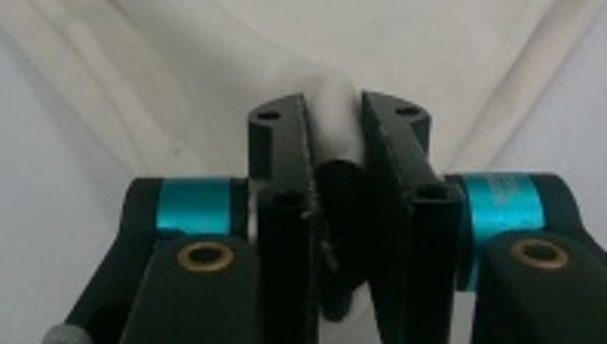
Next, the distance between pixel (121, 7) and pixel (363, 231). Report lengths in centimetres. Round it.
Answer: My estimate is 11 cm.
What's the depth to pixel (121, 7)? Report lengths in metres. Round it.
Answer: That's 0.18 m.
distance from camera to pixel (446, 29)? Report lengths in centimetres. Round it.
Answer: Roughly 16 cm from the viewpoint.
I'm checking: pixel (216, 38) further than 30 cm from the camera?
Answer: no
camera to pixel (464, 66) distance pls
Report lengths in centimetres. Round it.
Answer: It's roughly 15 cm from the lens.
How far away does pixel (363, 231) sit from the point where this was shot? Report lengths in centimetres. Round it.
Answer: 10 cm from the camera.
